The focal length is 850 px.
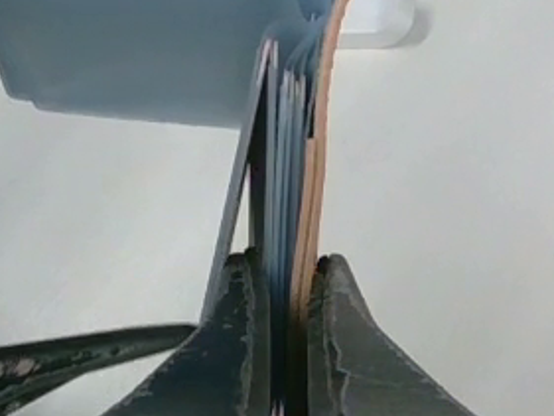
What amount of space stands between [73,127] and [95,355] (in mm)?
423

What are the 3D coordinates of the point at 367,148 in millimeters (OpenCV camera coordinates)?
(56, -36, 518)

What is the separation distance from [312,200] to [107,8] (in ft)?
0.174

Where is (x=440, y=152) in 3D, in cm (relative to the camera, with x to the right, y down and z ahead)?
(9.8, -3.3, 50.6)

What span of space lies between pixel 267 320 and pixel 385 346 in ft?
0.057

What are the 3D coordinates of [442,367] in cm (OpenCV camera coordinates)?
(8.9, 8.5, 45.9)

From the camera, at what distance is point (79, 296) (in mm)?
530

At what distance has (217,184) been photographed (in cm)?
53.4

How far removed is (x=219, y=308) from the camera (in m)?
0.117

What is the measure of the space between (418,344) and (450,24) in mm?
206

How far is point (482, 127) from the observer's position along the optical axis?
1.656 feet

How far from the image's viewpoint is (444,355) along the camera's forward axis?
0.461 meters

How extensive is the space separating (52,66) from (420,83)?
0.383 metres

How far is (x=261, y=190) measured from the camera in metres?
0.139

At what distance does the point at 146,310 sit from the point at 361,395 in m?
0.440

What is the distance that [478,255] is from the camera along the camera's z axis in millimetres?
477

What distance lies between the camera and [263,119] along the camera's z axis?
14.0 centimetres

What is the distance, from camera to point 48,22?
0.519 feet

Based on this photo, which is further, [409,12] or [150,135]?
[150,135]
